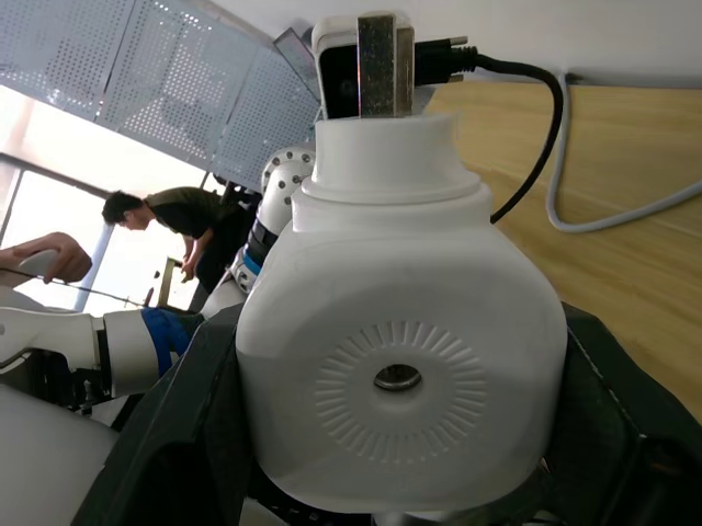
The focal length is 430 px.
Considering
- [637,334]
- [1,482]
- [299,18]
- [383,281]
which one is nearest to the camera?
[383,281]

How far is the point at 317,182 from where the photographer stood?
0.249 feet

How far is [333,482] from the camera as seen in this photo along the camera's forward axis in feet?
0.26

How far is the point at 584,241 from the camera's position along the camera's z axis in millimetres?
353

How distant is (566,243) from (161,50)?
1281 mm

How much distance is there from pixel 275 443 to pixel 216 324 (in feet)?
0.08

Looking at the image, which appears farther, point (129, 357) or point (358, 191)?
point (129, 357)

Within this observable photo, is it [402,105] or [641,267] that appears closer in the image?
[402,105]

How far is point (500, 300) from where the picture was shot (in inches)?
2.63

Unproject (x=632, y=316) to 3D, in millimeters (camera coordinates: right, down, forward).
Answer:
(198, 37, 300)

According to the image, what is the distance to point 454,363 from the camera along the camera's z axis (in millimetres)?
71

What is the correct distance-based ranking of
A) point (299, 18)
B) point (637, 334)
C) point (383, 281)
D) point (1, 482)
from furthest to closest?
1. point (299, 18)
2. point (637, 334)
3. point (1, 482)
4. point (383, 281)

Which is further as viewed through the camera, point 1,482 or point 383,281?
point 1,482

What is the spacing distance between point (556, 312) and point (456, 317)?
0.02 meters

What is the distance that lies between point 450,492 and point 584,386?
3.3 centimetres

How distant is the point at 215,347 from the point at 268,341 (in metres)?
0.01

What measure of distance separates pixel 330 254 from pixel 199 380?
28 millimetres

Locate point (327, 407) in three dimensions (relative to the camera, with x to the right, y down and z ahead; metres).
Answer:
(-0.004, 0.025, 0.075)

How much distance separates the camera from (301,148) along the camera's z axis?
31.8 cm

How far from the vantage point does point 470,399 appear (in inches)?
2.90

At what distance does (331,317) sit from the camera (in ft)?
0.22

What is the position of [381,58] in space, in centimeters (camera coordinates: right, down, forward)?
(0.5, -3.5, 7.3)

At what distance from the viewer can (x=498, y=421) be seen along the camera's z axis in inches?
2.94
